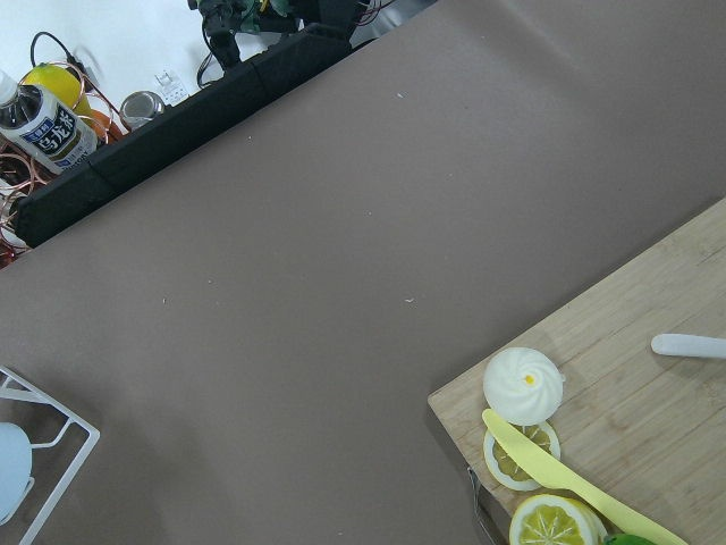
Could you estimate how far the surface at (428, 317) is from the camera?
469mm
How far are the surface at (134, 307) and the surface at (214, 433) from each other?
147mm
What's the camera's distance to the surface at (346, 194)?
518mm
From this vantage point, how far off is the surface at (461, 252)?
485mm
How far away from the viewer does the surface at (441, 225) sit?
495mm
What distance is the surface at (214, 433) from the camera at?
458mm
